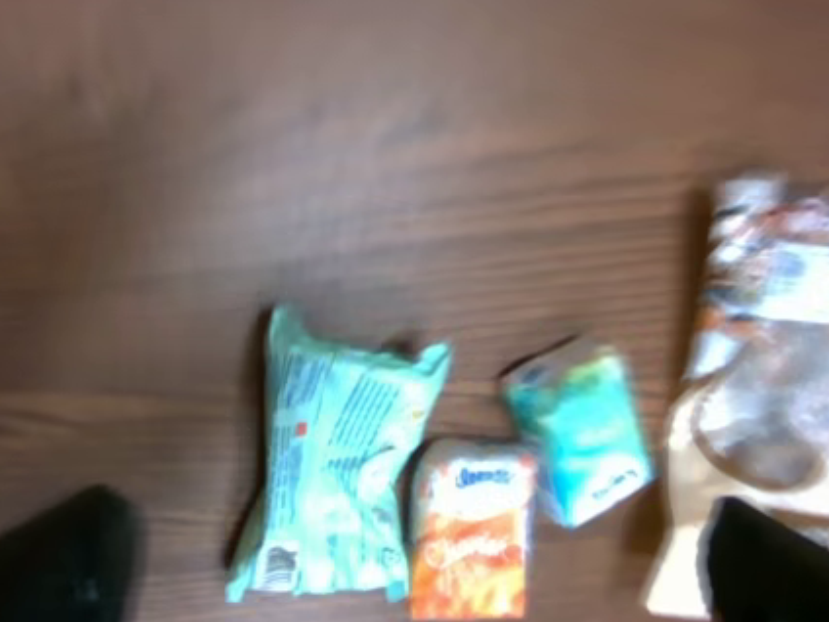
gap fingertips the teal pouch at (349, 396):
154 millimetres.
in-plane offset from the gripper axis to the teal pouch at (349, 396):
25 millimetres left / 70 millimetres down.
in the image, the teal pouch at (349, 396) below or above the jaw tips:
Above.
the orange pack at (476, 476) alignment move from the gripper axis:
27 millimetres right / 116 millimetres down.
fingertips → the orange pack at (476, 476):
184 millimetres.
